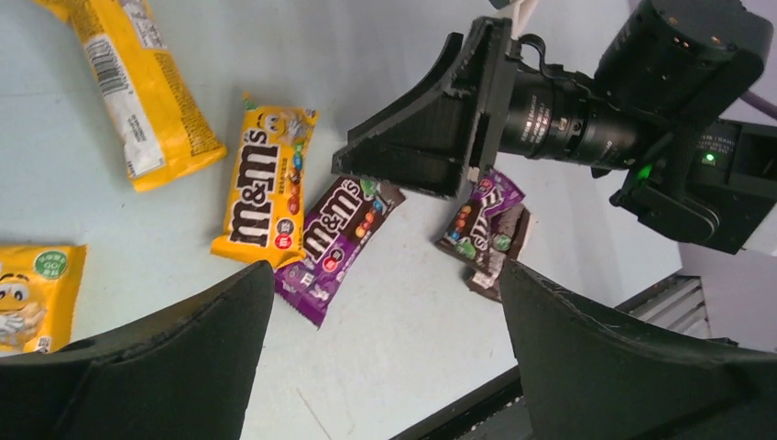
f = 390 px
**If only the right half of the picture were kept, would the yellow packet at pixel (173, 147) be cropped out?**
yes

**Would nudging the yellow packet at pixel (173, 147) a little to the right in the camera's view make the gap between the yellow packet at pixel (173, 147) and the gripper smaller or larger?**
smaller

